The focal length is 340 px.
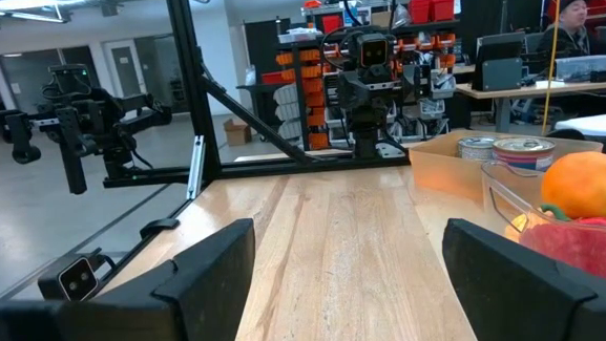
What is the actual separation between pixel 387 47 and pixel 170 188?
0.487 m

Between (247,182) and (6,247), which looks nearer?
(247,182)

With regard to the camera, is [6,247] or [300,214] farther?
[6,247]

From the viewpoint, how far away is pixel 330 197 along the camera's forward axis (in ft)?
1.829

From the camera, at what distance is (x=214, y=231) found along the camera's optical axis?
19.08 inches

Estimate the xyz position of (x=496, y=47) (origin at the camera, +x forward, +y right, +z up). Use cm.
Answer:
(199.7, 116.5, 74.1)

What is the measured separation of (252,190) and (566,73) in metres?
2.380

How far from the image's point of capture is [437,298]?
12.56 inches

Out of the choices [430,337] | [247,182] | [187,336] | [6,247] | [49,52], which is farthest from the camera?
[49,52]

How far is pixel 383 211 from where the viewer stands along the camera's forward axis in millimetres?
493

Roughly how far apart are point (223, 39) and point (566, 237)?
178.76 inches

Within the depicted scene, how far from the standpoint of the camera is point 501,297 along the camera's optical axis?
0.075m

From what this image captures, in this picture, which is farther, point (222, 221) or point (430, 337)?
point (222, 221)

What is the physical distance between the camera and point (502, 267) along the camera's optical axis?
74 millimetres

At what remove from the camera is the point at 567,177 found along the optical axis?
300 millimetres

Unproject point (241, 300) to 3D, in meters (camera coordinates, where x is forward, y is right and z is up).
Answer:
(0.092, -0.017, -0.035)

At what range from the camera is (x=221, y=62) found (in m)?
4.331

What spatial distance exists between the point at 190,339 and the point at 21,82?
5204 millimetres

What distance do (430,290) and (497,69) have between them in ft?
6.757

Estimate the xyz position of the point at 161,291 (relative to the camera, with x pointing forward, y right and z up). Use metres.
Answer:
(0.061, -0.025, -0.022)

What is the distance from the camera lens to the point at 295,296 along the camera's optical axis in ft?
1.117

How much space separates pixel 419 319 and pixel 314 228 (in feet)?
0.647

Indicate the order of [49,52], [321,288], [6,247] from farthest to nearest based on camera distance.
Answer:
[49,52] > [6,247] > [321,288]
